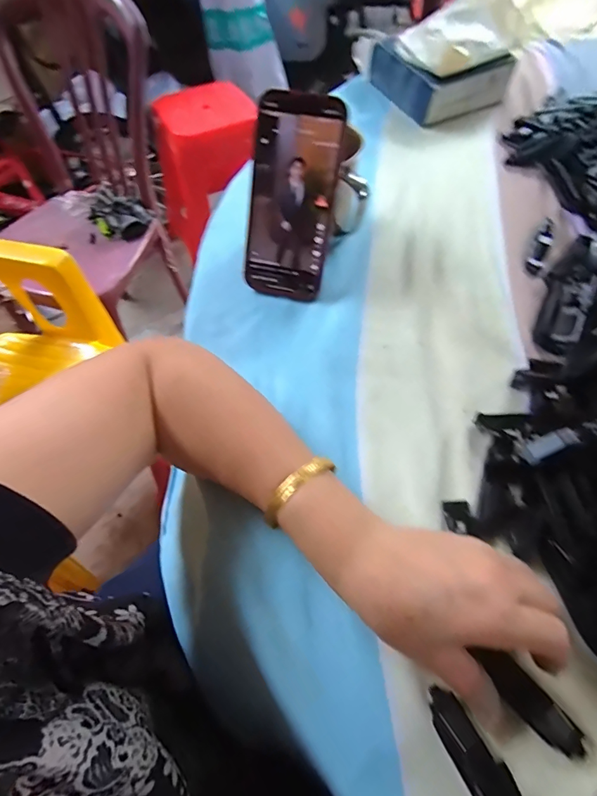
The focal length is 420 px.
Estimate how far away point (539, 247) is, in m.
0.418
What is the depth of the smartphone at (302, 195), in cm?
37.1
